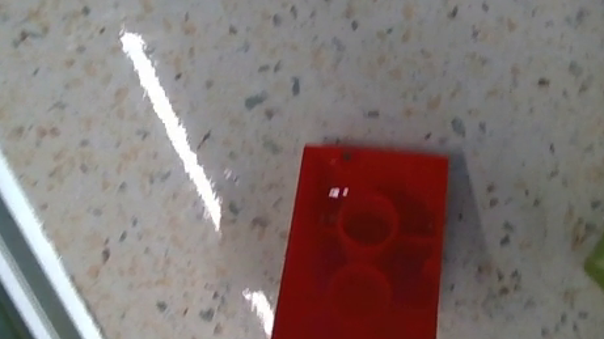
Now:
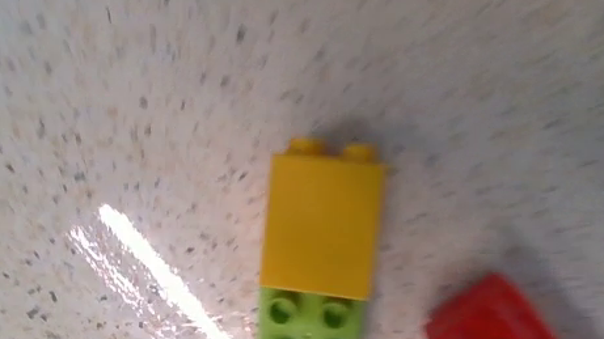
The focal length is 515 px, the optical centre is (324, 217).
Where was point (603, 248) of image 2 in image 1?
out of view
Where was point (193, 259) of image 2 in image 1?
[539, 99]
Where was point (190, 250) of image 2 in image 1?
[542, 83]
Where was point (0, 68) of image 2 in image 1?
out of view
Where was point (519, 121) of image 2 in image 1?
out of view
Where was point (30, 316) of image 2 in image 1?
[249, 105]
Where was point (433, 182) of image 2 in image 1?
out of view
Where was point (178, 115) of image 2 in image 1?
out of view
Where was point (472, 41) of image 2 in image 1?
out of view
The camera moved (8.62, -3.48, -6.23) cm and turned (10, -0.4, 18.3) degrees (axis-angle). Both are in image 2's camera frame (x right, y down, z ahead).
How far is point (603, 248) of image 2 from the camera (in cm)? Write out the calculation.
Same point in image 1: out of view, so can't triangulate
Depth by eye ≈ 16.7 cm
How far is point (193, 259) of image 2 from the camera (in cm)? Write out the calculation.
Same point in image 1: (539, 99)
Lens distortion: small
Corrected for the turn = (539, 99) rotated by (-10, 0.4, -18.3) degrees = (503, 130)
Shift in x = 503 - 193 = 310 px
Pixels from centre = 503 - 324 = 179 px
Depth = (focal length · move right - pixels from centre · move ahead) / shift = (515 · 8.62 - 179 · (-6.23)) / 310 = (4439.3 - (-1115.17)) / 310 = 5554.47 / 310 = 17.9 cm
